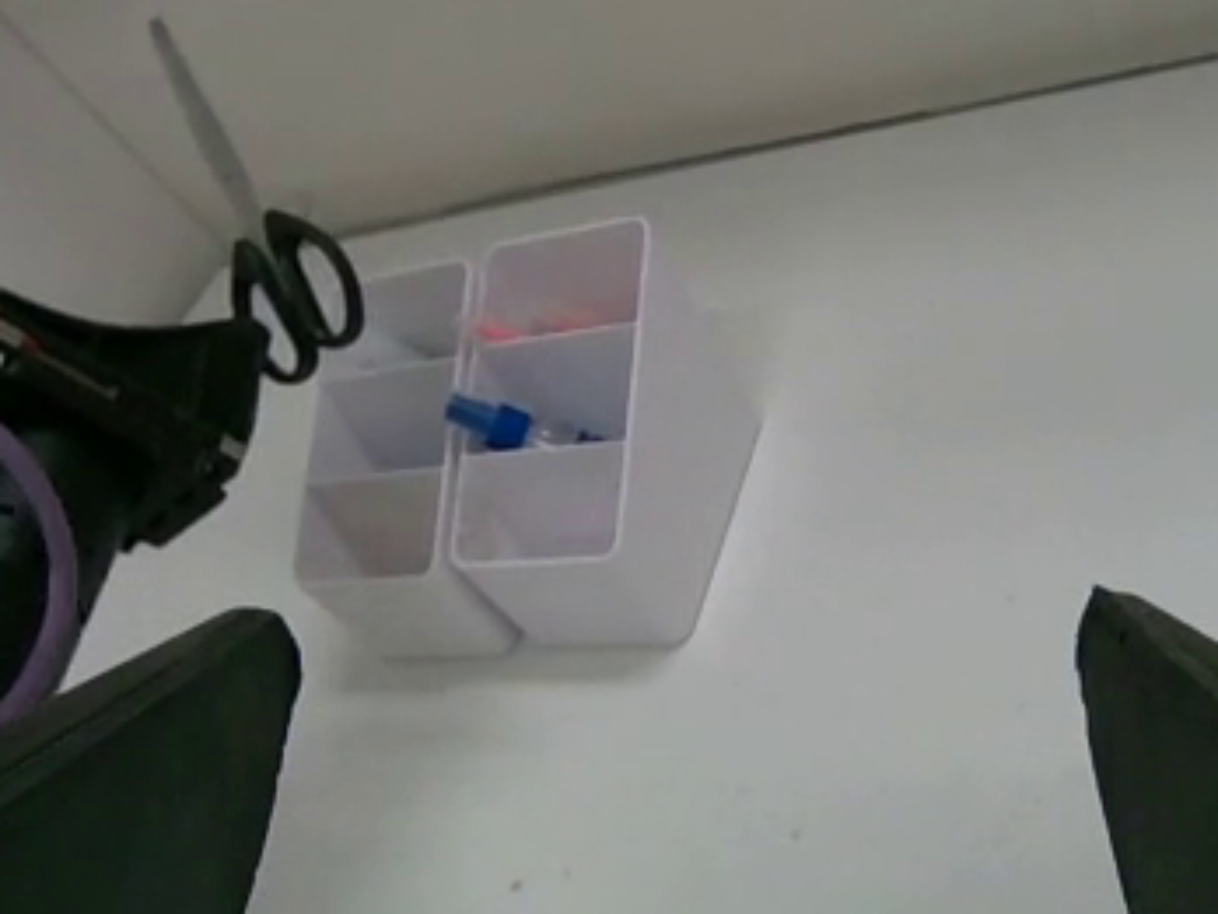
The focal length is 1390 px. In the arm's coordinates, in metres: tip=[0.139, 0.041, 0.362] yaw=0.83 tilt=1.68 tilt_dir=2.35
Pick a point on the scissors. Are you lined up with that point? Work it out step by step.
Scissors: at (271, 267)
Spot straight below the gripper: below the picture
Offset right in the picture ≈ -0.234 m
Offset up in the picture ≈ 0.335 m
Picture right, in the arm's axes = (cos(yaw), sin(yaw)) = (cos(0.83), sin(0.83)) = (0.675, 0.738)
Picture up, in the arm's axes = (-sin(yaw), cos(yaw)) = (-0.738, 0.675)
Move = offset right × picture right + offset up × picture up = -0.234 × (0.675, 0.738) + 0.335 × (-0.738, 0.675) = (-0.405, 0.053) m
New position = tip + move = (0.139, 0.041) + (-0.405, 0.053) = (-0.266, 0.094) m
Length of the move = √((-0.405)² + 0.053²) = 0.408 m
Lined up (within 0.02 m)? 0.408 ≥ 0.02, so no
